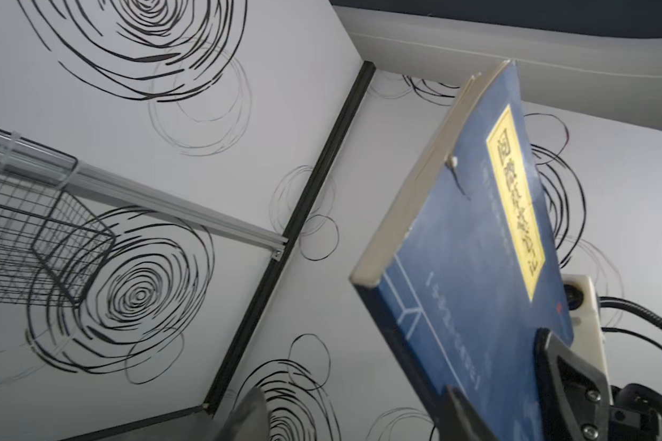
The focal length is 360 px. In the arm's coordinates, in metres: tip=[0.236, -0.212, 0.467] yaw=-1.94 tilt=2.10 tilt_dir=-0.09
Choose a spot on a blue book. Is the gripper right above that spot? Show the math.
Blue book: at (456, 274)
Where the gripper would land: (353, 405)
Gap right in the picture ~ 0.016 m
Gap up in the picture ~ 0.012 m
Picture right, in the arm's axes = (cos(yaw), sin(yaw)) = (cos(-1.94), sin(-1.94)) = (-0.361, -0.933)
Picture up, in the arm's axes = (-sin(yaw), cos(yaw)) = (0.933, -0.361)
Move = gap right * picture right + gap up * picture up = 0.016 * (-0.361, -0.933) + 0.012 * (0.933, -0.361) = (0.005, -0.019) m
Goal = tip + move = (0.236, -0.212) + (0.005, -0.019) = (0.241, -0.231) m
Length of the move = sqrt(0.005**2 + (-0.019)**2) = 0.01965 m
Lined up (within 0.02 m)? 0.01965 < 0.02, so yes
